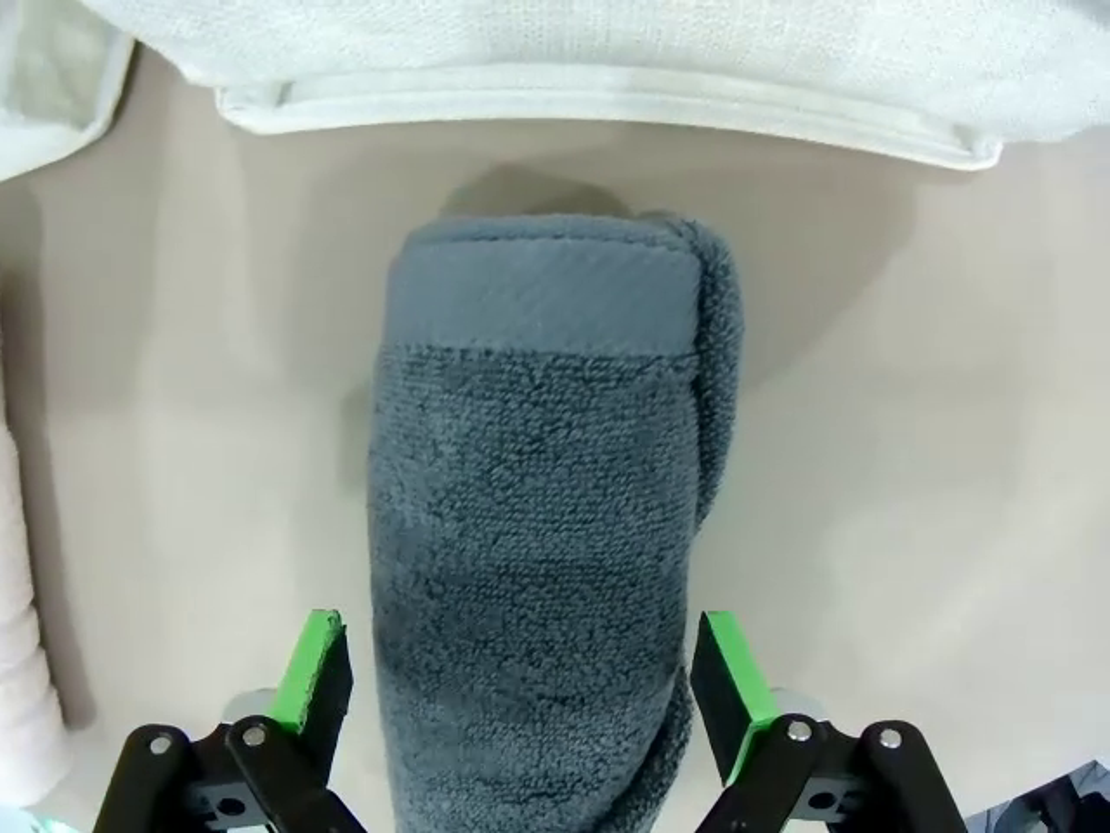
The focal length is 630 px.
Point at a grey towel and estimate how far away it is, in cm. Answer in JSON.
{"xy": [557, 380], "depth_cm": 11.4}
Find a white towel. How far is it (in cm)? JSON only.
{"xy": [939, 82], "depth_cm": 12.8}
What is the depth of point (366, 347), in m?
0.18
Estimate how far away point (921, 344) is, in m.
0.18
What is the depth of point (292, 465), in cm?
18.8
